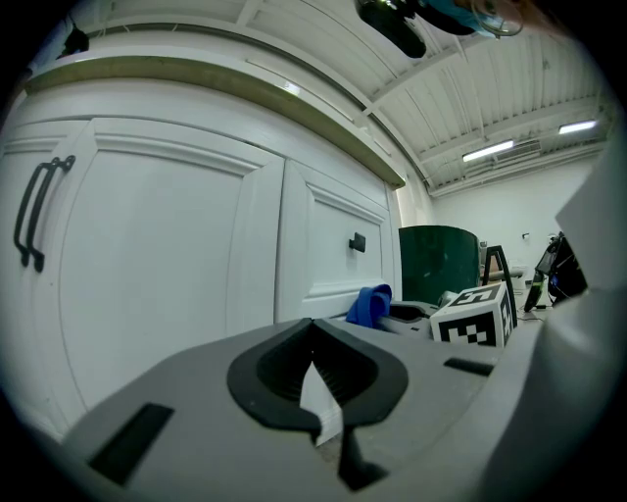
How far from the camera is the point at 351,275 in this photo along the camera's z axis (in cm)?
25.2

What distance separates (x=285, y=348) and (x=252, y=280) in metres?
0.09

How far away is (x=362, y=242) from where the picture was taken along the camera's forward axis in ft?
0.82

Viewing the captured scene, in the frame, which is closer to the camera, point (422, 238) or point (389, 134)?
point (422, 238)

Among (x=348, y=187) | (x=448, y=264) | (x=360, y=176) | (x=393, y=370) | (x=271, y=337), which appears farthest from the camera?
(x=448, y=264)

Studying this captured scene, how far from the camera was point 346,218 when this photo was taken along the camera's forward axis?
0.26 m

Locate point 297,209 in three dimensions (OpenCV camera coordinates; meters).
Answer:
(-0.020, -0.054, 0.192)

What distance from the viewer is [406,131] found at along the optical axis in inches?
80.10

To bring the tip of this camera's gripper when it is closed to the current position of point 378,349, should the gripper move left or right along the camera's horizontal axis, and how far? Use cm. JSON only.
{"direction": "right", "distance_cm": 2.5}

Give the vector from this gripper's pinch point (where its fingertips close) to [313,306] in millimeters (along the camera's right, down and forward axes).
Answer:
(-6, 22, 80)

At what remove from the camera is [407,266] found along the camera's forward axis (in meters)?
0.61

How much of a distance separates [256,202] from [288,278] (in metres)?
0.10

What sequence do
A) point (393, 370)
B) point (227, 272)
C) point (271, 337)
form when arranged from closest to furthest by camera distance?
point (393, 370), point (271, 337), point (227, 272)

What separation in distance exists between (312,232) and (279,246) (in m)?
0.05

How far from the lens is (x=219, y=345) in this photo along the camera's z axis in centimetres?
6.3

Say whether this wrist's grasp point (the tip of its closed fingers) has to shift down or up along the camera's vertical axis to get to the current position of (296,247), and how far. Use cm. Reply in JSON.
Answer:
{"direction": "up", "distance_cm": 5.6}

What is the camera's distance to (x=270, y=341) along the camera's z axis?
7.3 centimetres

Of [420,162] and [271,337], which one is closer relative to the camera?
[271,337]

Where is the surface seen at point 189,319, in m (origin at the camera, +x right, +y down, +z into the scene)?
(-0.117, 0.066, 0.110)

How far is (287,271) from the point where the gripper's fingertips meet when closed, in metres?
0.08

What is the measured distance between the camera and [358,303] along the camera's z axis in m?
0.19

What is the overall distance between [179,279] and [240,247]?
0.07m

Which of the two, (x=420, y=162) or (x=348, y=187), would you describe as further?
(x=420, y=162)

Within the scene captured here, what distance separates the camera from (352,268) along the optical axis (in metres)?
0.26

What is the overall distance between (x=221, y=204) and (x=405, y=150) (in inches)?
138.78

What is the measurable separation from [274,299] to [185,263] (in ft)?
0.33

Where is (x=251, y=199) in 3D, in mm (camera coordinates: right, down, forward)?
(-71, -58, 159)
